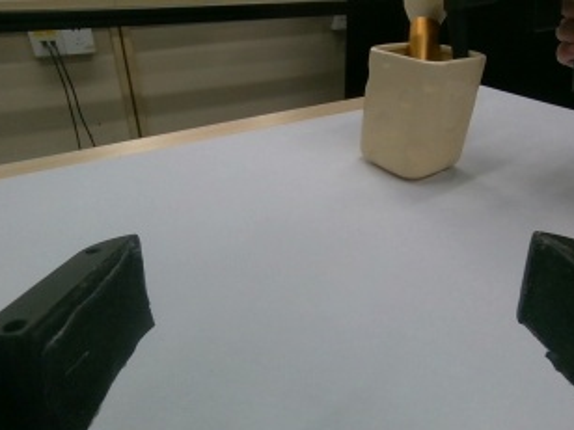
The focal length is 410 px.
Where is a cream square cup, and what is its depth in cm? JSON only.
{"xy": [420, 97], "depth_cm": 33.5}
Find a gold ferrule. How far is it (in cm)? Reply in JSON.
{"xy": [425, 26], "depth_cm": 37.2}
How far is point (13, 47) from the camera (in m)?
1.155
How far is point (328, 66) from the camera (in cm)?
186.2
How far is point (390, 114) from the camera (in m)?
0.361
